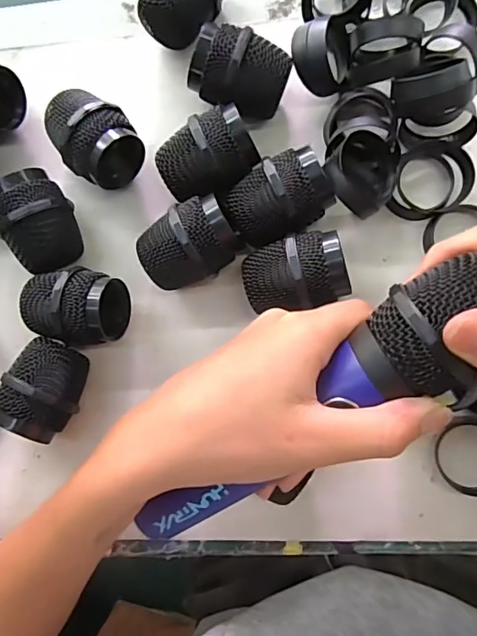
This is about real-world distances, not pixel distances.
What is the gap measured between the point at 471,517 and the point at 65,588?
0.776 feet

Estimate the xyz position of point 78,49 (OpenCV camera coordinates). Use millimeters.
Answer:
(-114, -189, 345)

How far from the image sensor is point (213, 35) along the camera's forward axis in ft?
0.946

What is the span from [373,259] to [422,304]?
12.4 centimetres

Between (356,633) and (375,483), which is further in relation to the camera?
(356,633)

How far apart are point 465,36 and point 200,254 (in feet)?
0.644

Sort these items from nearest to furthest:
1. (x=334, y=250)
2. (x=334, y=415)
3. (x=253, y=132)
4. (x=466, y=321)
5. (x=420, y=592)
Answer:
(x=466, y=321) < (x=334, y=415) < (x=334, y=250) < (x=253, y=132) < (x=420, y=592)

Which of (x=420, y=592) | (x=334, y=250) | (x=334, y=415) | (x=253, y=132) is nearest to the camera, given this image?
(x=334, y=415)

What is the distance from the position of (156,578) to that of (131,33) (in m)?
1.042

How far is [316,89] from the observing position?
1.021 feet

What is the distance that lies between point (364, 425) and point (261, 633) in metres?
0.217

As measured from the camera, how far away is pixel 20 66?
34.4cm

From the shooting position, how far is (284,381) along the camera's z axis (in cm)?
19.1

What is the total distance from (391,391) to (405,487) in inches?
5.09

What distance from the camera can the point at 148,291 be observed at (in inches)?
12.64

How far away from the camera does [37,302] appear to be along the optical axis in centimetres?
28.4

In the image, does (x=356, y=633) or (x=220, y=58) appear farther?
(x=356, y=633)

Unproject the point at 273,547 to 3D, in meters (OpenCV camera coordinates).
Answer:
(0.022, 0.146, 0.299)

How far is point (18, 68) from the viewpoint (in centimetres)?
34.2

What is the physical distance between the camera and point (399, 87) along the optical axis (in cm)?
29.5

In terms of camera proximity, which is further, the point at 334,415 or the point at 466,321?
the point at 334,415

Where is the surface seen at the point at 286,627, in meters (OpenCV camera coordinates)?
(0.033, 0.218, 0.329)

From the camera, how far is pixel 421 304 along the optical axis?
7.46 inches
